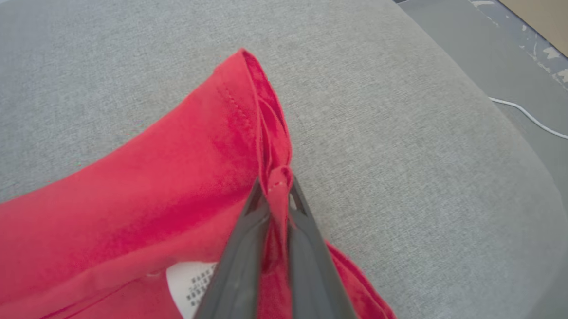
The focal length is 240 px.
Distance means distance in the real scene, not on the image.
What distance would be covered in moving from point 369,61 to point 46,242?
0.247 metres

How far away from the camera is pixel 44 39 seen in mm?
196

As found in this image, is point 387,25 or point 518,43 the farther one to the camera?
point 518,43

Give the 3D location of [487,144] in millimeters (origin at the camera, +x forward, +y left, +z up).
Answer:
(169, -147, 11)

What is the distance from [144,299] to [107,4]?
0.254 metres

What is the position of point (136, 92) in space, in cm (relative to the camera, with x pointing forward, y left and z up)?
(17.0, 10.5, 4.8)

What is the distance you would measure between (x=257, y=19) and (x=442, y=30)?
745 mm

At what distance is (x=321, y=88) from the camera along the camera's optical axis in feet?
0.587

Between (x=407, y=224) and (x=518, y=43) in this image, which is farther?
(x=518, y=43)

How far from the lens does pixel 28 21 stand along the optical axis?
21.1 centimetres

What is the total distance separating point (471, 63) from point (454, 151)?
2.199 ft

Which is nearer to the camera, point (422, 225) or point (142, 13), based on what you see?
point (422, 225)

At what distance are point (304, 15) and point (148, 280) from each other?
23.0 centimetres

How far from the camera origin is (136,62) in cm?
18.2

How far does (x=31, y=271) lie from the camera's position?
120 millimetres

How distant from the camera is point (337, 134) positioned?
164mm

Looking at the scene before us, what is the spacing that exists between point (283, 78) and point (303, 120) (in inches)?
1.53

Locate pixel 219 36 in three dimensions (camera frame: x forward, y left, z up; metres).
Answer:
(0.197, 0.053, 0.100)

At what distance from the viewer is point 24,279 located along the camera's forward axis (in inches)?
4.67

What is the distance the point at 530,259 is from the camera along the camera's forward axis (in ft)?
0.458

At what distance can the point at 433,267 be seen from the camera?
0.444ft

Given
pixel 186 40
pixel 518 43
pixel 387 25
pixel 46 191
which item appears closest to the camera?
pixel 46 191

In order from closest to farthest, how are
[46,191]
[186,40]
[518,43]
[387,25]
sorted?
[46,191], [186,40], [387,25], [518,43]
